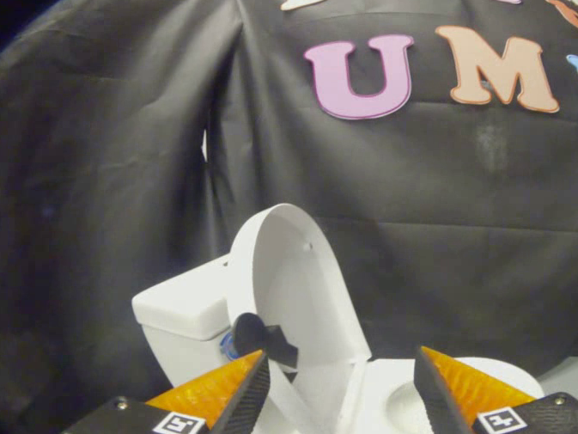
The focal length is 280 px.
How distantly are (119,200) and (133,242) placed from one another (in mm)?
127

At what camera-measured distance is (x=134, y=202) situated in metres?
0.649

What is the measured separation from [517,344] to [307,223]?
31.58 inches

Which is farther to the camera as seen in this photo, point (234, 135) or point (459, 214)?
point (234, 135)

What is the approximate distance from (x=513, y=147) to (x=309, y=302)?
27.99 inches

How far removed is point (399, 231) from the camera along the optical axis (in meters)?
0.732

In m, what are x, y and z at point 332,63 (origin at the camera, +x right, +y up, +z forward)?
(0.106, 0.556, 0.752)

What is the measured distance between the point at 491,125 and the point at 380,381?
0.804m

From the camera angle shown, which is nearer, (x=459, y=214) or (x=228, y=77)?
(x=459, y=214)

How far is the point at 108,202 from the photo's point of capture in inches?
23.87

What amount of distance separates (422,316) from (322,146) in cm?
65.5

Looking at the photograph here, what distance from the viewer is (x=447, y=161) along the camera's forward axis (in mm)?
663

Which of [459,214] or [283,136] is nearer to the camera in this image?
[459,214]

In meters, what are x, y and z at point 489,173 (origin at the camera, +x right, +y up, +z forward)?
(0.527, 0.156, 0.615)

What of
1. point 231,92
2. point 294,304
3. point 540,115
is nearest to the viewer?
point 294,304

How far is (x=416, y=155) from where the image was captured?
27.44 inches

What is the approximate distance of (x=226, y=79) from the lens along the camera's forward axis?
817 millimetres

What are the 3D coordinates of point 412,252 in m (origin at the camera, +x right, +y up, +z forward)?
(0.341, -0.108, 0.720)

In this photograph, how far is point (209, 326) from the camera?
0.813 feet

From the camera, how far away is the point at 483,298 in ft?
2.078

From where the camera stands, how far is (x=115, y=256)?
0.612 metres

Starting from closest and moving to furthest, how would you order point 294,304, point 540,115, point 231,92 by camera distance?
point 294,304 < point 540,115 < point 231,92

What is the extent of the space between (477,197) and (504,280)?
289 mm
